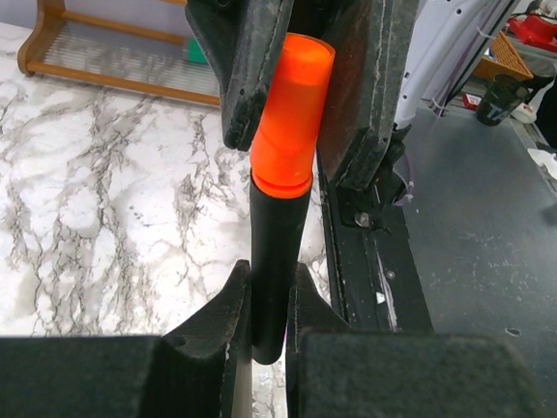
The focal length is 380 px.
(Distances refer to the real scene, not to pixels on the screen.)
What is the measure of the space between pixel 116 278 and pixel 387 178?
432 millimetres

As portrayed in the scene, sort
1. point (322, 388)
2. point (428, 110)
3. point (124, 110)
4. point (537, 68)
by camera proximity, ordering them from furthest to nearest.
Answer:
point (537, 68)
point (428, 110)
point (124, 110)
point (322, 388)

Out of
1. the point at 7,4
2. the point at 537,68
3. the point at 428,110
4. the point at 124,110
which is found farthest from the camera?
the point at 537,68

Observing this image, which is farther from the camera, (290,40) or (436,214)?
(436,214)

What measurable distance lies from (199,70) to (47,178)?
1.171 feet

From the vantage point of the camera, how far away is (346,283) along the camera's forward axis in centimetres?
52.0

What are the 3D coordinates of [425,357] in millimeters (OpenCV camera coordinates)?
(13, 13, 32)

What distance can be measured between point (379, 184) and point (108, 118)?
0.446m

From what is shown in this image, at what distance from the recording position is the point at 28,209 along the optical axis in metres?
0.481

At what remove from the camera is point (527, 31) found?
4.132 feet

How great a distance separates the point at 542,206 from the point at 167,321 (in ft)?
2.432

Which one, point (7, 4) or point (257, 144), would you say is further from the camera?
point (7, 4)

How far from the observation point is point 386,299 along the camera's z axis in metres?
0.517

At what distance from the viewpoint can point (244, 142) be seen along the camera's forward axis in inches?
3.26

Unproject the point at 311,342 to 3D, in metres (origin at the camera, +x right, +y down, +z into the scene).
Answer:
(0.003, 0.012, 0.034)

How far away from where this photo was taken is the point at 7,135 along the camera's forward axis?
1.789 ft

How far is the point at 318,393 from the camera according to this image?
0.030 metres

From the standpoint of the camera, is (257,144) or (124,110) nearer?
(257,144)

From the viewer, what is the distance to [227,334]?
7.9cm

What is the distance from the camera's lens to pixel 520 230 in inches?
26.61

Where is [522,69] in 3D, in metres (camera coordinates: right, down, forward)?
(0.678, -0.388, 1.031)

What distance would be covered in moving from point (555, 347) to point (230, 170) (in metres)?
0.554

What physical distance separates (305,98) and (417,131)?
78.2cm
